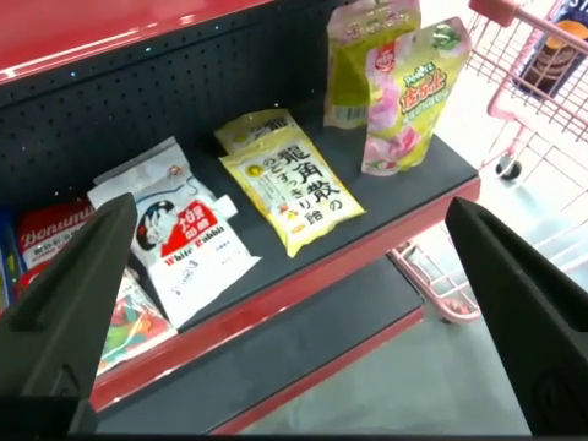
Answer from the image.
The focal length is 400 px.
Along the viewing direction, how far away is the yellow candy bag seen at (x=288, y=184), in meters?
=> 0.587 m
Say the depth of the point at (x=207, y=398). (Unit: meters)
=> 0.806 m
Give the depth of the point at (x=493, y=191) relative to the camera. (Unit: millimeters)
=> 1231 mm
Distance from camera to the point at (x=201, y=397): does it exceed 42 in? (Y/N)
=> N
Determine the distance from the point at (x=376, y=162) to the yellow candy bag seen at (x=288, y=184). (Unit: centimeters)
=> 14.3 cm
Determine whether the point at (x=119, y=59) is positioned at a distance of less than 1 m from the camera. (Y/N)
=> Y
